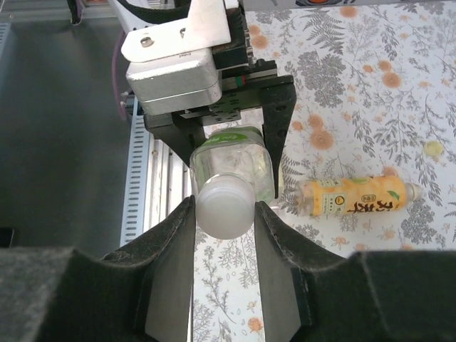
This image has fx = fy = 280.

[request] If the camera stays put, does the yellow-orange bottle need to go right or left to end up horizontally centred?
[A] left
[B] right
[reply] A
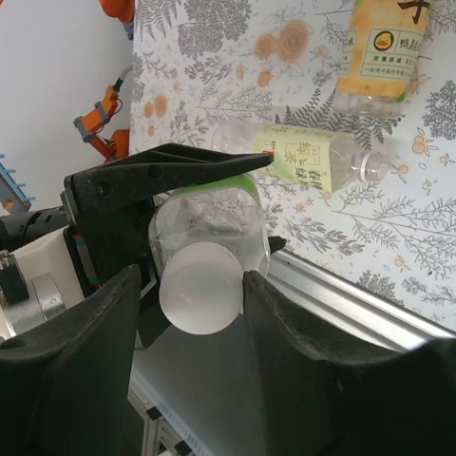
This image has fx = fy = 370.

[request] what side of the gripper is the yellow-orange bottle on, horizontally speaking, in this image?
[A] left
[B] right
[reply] B
